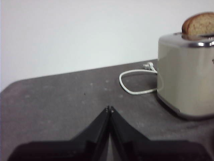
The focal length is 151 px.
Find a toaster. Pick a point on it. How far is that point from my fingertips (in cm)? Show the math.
Where the fingertips would meet: at (109, 111), depth ≈ 13.3 cm
Toaster: at (187, 81), depth ≈ 31.1 cm
Forward = object depth - fingertip depth = 31.1 - 13.3 = 17.8 cm
Right of the fingertips ≈ 15.9 cm
Down from the fingertips ≈ -2.6 cm
Distance = sqrt(forward^2 + right^2 + down^2) = sqrt(17.8^2 + 15.9^2 + (-2.6)^2) = 24.0 cm
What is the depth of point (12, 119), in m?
0.436
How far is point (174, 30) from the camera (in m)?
0.813
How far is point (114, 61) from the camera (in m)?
0.810
